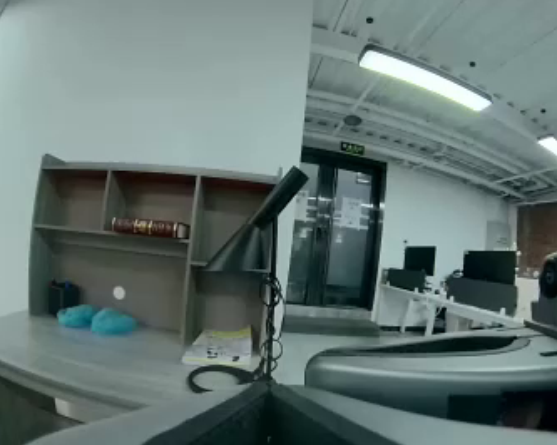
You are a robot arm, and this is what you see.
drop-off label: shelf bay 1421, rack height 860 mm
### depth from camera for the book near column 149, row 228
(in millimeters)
697

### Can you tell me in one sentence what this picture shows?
It shows an office with a grey desk and shelf unit holding a few items, a black desk lamp, a dark-framed glass door, and more desks with monitors in the background.

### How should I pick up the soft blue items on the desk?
Grip one gently from above, since they look soft and crumpled.

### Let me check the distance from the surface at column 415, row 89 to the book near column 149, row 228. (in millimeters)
2987

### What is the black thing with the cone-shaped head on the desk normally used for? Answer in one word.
Lighting

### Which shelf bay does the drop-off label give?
Shelf bay 1421

